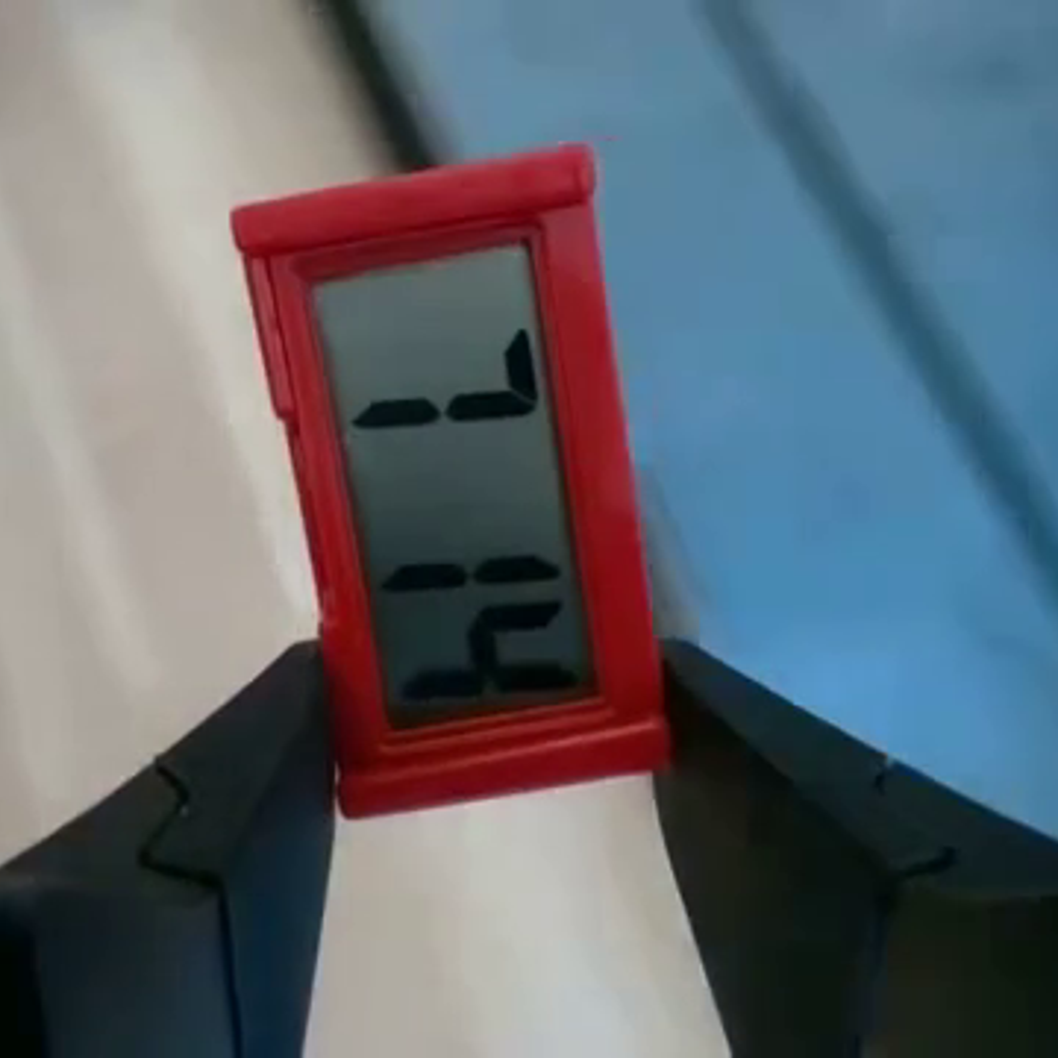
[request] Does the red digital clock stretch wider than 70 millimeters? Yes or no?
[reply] No.
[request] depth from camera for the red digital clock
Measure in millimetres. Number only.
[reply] 93
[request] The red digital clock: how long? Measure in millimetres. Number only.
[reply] 61
